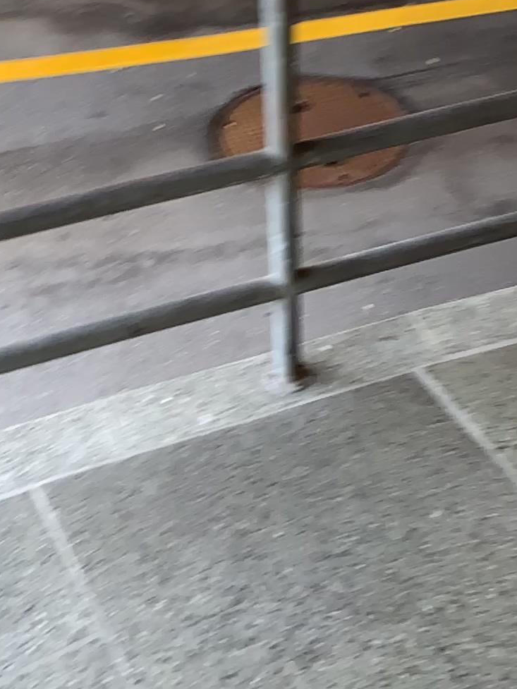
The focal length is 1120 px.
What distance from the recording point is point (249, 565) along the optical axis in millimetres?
1715

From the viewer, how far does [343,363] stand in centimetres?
205

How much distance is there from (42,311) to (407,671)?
212 cm

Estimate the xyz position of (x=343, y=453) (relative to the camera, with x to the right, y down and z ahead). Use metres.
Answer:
(0.14, 0.18, 1.87)

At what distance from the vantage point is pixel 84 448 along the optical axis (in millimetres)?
1899

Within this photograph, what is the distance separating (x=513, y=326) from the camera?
6.75ft

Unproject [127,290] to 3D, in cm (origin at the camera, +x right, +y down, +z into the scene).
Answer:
(-41, -17, 346)

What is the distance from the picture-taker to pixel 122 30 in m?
4.92

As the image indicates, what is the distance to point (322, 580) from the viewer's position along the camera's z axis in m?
1.69

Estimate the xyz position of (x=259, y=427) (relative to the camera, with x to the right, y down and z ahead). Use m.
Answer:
(0.00, 0.14, 1.92)

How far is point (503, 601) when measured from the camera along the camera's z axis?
5.40 ft

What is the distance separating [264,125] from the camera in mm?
1604

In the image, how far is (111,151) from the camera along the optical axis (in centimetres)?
418
